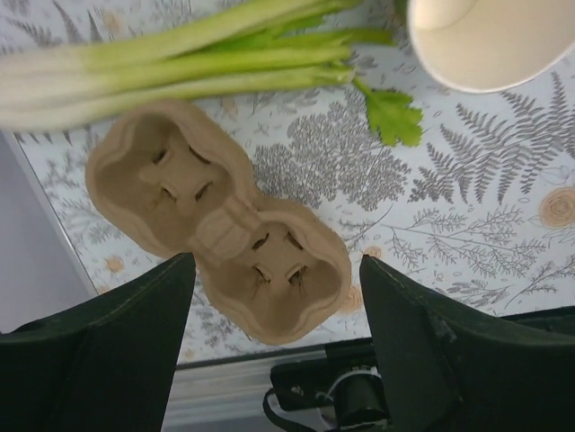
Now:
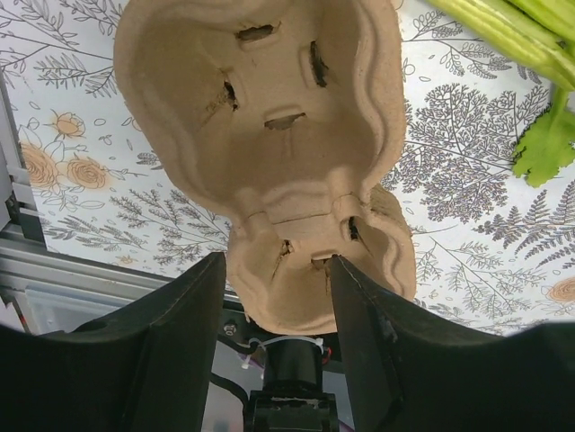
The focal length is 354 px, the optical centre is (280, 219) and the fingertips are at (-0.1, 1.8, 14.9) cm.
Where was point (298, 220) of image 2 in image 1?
[222, 239]
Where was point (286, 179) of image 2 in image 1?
[201, 218]
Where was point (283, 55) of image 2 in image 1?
[180, 159]
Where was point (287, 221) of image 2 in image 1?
[217, 244]
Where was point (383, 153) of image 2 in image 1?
[231, 173]
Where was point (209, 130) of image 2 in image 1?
[156, 214]
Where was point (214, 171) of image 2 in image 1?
[171, 237]
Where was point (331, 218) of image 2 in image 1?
[240, 228]
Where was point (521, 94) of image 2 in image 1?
[341, 99]
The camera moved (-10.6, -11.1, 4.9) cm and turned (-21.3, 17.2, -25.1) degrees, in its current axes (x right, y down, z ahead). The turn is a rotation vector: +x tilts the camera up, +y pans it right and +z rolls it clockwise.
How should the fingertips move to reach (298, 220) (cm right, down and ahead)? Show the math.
Match in image 1: (222, 239)
Lens distortion: small
Without the rotation = (222, 239) rotated by (21.3, -17.2, 25.1) degrees = (126, 43)
Disparity in y = 43 − 220 = -177 px
Pixels from centre = 43 − 219 = -176 px
Depth = (focal length × move down − pixels from centre × move ahead) ÷ disparity = (354 × (-11.1) − (-176) × 4.9) ÷ (-177) = (-3929.4 − (-862.4)) ÷ (-177) = -3067 ÷ (-177) = 17.3 cm
Right of the camera = (x − centre x) × depth ÷ focal length = (298 − 280) × 17.3 ÷ 354 = 0.9 cm
Down from the camera = (y − centre y) × depth ÷ focal length = (220 − 219) × 17.3 ÷ 354 = 0.0 cm
Offset = (right, down, depth) − fingertips = (0.9, 0.0, 17.3) − (-0.1, 1.8, 14.9) = (1.0, -1.8, 2.4) cm
Between the fingers? no
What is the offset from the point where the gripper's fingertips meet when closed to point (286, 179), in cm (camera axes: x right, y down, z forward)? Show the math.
Match in image 1: (201, 218)
Lens distortion: small
Without the rotation = (201, 218) rotated by (21.3, -17.2, 25.1) degrees = (108, 4)
Disparity in x = 108 − 286 = -178 px
Pixels from centre = 108 − 280 = -172 px
Depth = (focal length × move right − pixels from centre × move ahead) ÷ disparity = (354 × (-10.6) − (-172) × 4.9) ÷ (-178) = (-3752.4 − (-842.8)) ÷ (-178) = -2909.6 ÷ (-178) = 16.3 cm
Right of the camera = (x − centre x) × depth ÷ focal length = (286 − 280) × 16.3 ÷ 354 = 0.3 cm
Down from the camera = (y − centre y) × depth ÷ focal length = (179 − 219) × 16.3 ÷ 354 = -1.8 cm
Offset = (right, down, depth) − fingertips = (0.3, -1.8, 16.3) − (-0.1, 1.8, 14.9) = (0.4, -3.6, 1.4) cm
Between the fingers? no
